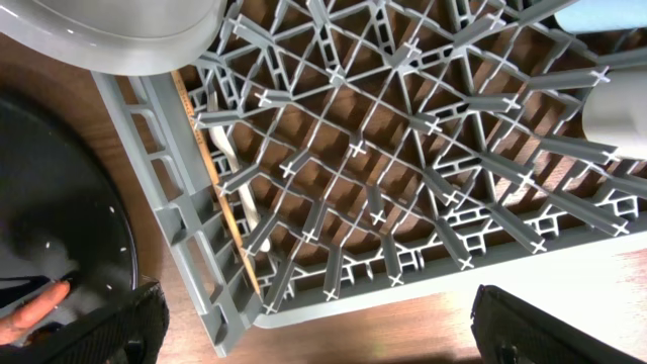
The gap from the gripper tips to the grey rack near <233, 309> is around 0.24 m.
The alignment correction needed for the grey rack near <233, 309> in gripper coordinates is 0.08 m left and 0.17 m down.
